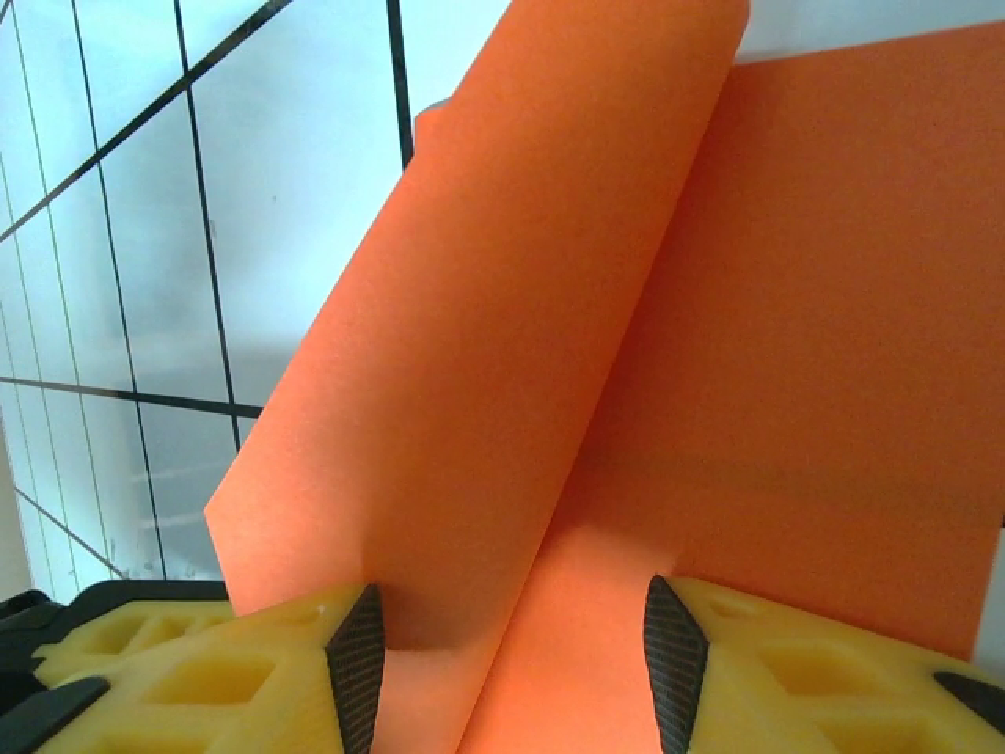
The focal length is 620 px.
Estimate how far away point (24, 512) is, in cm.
54.7
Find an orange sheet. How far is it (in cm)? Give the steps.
Position in the image: (405, 459)
Edges: (338, 284), (600, 391)
Size in the image = √((600 − 338)² + (391 − 284)²) = 283 px
Physical size ≈ 4.3 cm
Distance from the camera = focal length × physical size / size in the image = 620 × 4.3 / 283 = 9.4 cm
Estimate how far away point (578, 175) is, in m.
0.08
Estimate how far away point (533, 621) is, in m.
0.12
